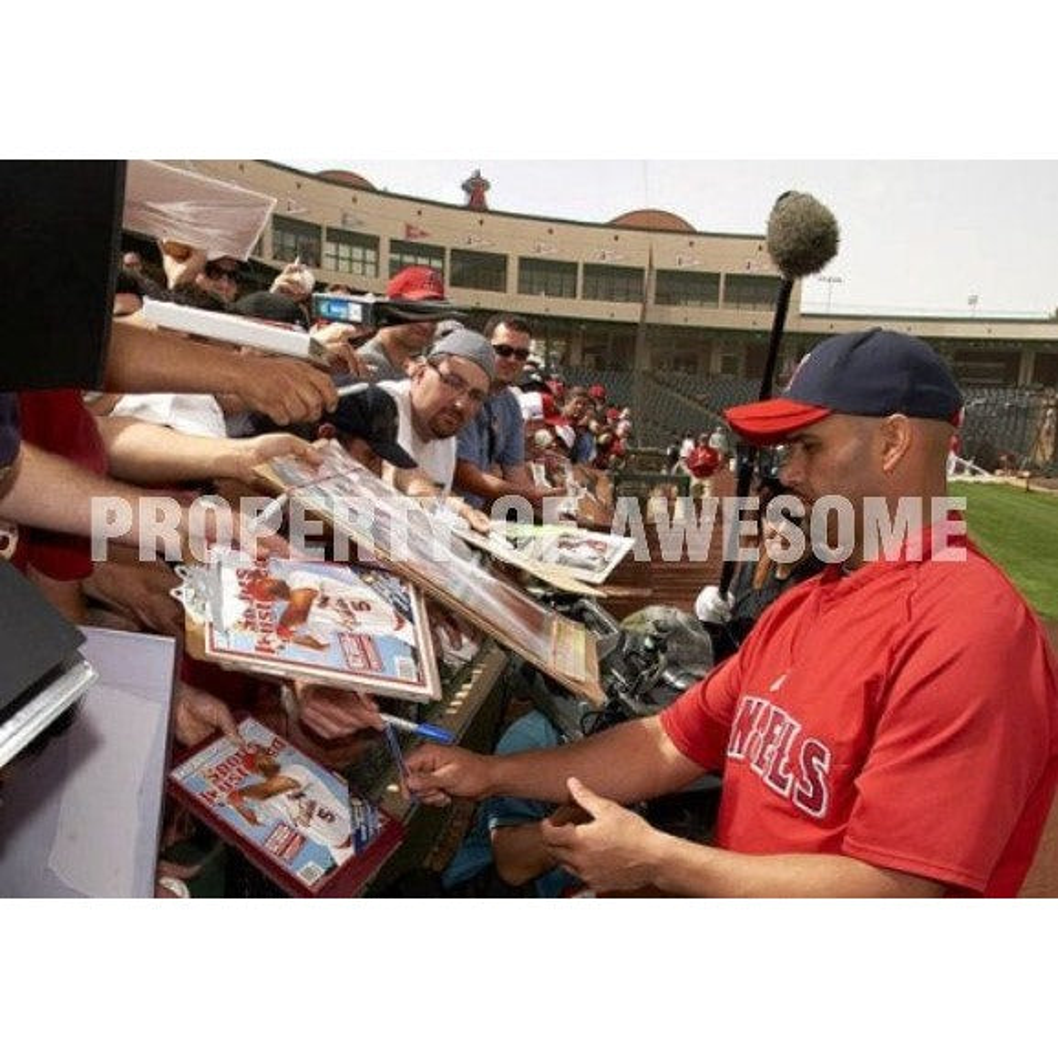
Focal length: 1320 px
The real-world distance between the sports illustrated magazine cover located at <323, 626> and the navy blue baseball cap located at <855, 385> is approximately 2 feet.
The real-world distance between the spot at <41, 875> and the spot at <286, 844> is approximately 1 foot.
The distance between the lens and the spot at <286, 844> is 5 feet.
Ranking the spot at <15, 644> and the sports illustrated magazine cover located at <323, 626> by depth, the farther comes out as the sports illustrated magazine cover located at <323, 626>.
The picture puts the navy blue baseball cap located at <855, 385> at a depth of 5 feet.
